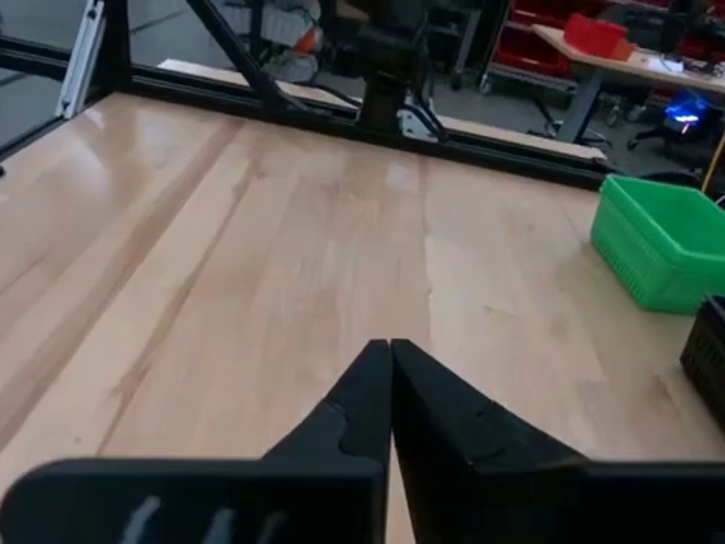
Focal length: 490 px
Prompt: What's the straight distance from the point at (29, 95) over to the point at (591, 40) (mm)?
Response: 2931 mm.

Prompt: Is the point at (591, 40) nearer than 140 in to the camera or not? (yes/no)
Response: Yes.

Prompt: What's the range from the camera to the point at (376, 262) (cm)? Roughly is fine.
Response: 44 cm.

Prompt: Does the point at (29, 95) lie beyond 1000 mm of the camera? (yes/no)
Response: Yes.

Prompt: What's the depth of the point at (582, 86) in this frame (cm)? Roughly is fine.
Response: 272 cm.

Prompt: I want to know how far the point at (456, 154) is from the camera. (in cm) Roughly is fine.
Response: 67 cm.

